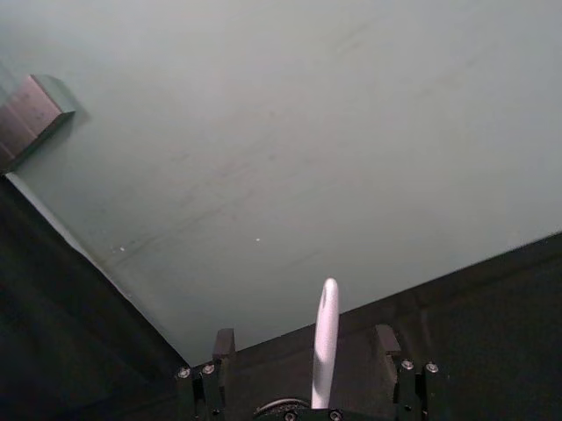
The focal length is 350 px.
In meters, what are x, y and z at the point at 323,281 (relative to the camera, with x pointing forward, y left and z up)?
(0.782, -0.098, -0.160)

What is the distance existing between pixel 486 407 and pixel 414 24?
1.765 ft

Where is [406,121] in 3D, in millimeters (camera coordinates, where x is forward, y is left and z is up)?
(611, -223, 159)

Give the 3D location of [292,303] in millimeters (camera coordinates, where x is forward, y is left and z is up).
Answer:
(821, -30, -219)

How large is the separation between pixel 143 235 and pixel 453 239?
0.68 metres

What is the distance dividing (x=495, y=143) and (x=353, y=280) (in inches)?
15.16

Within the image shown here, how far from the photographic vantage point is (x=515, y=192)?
0.63 metres

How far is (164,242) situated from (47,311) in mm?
313

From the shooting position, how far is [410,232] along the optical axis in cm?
69.8

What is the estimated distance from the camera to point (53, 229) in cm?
82.3

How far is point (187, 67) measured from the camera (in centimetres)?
63.6

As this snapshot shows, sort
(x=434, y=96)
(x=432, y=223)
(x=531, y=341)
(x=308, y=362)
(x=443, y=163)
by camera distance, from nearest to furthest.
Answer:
(x=531, y=341), (x=308, y=362), (x=434, y=96), (x=443, y=163), (x=432, y=223)

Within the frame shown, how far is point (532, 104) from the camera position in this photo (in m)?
0.57

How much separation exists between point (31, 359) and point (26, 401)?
0.281 ft

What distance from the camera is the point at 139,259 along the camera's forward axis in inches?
33.40

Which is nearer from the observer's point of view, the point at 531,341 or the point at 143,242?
the point at 531,341

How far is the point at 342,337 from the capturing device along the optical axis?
0.40m

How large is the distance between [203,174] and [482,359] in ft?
1.91

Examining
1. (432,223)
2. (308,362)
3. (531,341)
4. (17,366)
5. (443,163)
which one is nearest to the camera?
(531,341)

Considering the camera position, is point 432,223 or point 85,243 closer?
point 432,223

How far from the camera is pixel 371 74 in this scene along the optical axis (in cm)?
59.0

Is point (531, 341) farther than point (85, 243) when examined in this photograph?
No

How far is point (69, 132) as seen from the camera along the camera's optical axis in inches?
28.86
